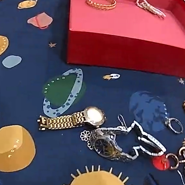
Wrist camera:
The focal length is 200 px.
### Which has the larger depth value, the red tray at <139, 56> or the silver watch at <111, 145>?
the red tray

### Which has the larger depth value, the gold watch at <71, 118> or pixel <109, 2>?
pixel <109, 2>

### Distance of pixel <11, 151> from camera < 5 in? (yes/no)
no

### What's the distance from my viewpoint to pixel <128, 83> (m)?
~0.241 m

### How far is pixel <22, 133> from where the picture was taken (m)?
~0.177 m

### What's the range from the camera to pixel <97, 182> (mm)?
~160 mm

